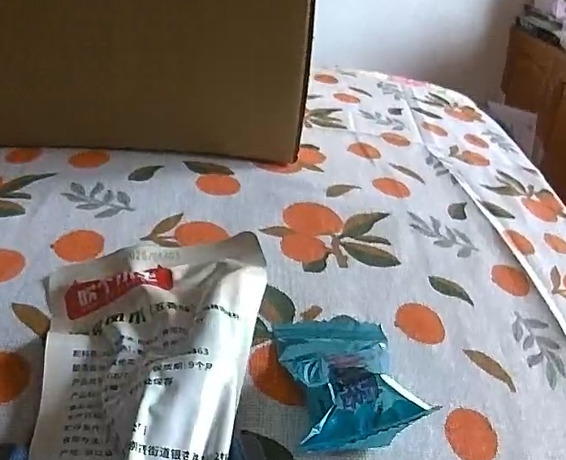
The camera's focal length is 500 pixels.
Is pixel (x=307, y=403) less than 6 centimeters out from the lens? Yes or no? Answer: no
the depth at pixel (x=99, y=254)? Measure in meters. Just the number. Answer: 0.181
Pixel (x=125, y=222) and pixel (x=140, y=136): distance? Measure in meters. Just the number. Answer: 0.067
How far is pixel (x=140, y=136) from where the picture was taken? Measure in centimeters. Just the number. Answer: 24.9
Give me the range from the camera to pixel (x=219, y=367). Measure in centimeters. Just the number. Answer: 11.9
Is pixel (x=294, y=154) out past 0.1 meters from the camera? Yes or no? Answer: yes
